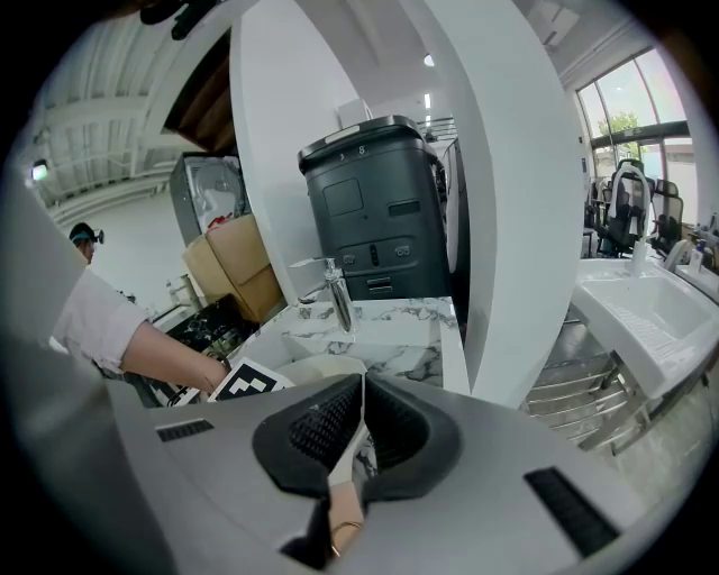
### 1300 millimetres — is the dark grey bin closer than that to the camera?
Yes.

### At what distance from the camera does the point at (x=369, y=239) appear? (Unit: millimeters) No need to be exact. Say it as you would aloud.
Six hundred seventy millimetres.

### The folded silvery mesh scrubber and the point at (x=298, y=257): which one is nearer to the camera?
Not in this picture.

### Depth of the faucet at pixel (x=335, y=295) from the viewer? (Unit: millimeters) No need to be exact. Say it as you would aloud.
Three hundred forty-six millimetres.

